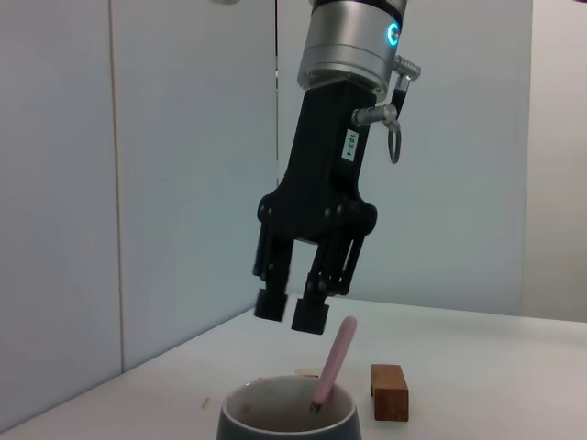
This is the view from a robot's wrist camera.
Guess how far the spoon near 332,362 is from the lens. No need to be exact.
It's about 35 centimetres away.
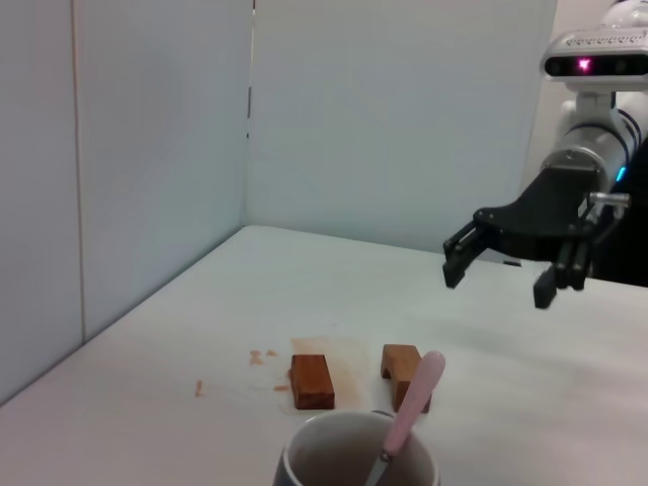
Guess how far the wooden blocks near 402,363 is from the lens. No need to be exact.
It's about 52 centimetres away.
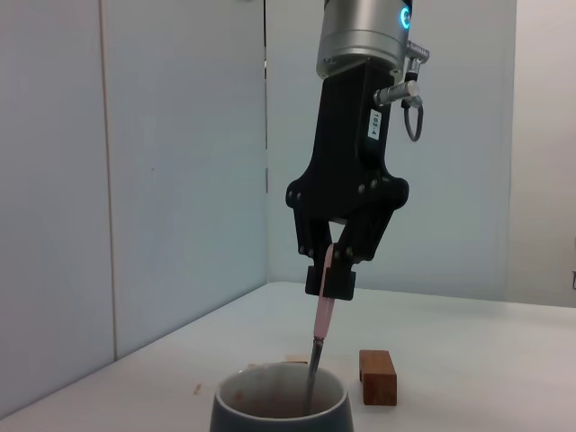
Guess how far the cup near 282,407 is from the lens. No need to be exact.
It's about 36 centimetres away.
